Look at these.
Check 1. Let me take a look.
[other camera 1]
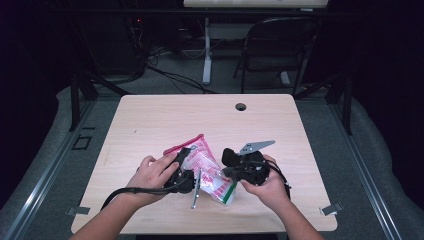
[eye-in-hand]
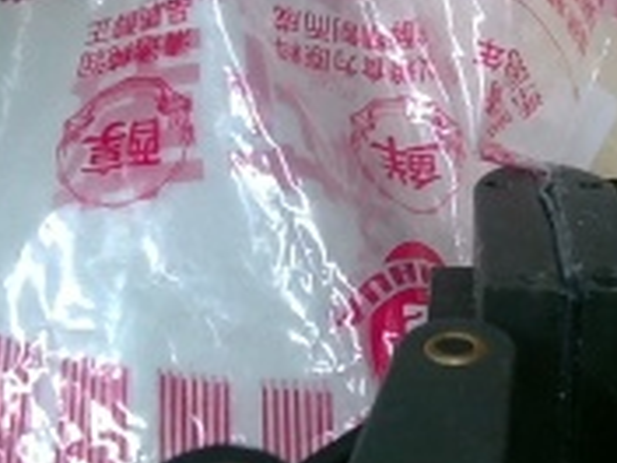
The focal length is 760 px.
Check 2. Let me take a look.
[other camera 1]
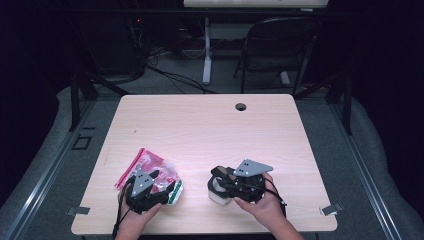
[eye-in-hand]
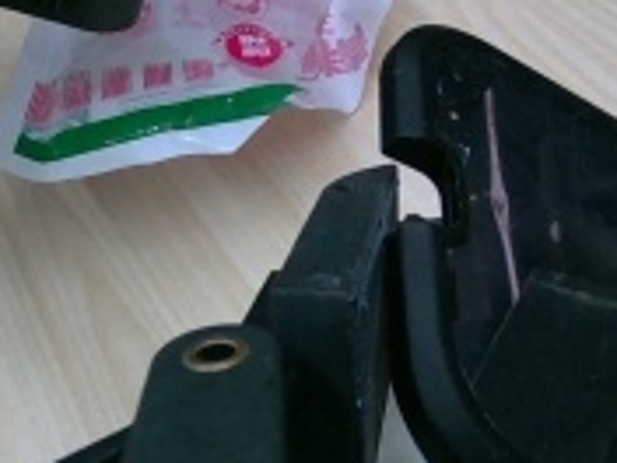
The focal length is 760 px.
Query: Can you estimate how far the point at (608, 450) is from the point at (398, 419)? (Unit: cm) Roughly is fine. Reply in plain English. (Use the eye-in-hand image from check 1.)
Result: The distance is about 3 centimetres.
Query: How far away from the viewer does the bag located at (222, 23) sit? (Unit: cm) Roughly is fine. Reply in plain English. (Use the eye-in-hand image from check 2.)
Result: I'd estimate 28 centimetres.
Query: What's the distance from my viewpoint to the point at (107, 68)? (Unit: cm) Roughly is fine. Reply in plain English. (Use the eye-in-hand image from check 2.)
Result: 27 centimetres.
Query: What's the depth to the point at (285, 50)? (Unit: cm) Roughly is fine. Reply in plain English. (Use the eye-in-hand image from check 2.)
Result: 26 centimetres.
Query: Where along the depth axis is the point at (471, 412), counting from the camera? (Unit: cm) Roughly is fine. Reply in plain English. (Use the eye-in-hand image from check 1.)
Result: I'd estimate 6 centimetres.
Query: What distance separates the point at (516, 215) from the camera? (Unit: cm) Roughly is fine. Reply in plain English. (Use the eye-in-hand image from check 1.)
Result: The depth is 10 centimetres.
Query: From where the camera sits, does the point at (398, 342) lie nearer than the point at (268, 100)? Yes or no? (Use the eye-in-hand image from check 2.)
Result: Yes.
